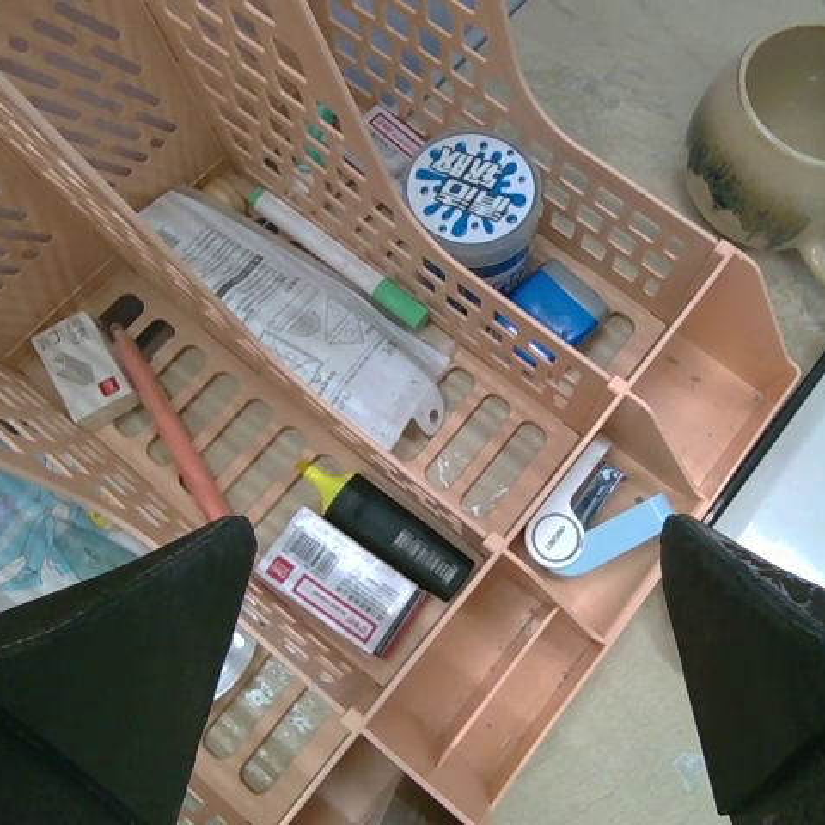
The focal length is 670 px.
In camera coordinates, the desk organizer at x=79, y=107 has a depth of 28.2 cm.
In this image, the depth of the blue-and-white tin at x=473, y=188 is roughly 30.6 cm.
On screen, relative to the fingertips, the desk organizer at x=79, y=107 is higher.
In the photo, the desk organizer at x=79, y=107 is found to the left of the gripper.
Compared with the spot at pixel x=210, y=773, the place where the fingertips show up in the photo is higher.
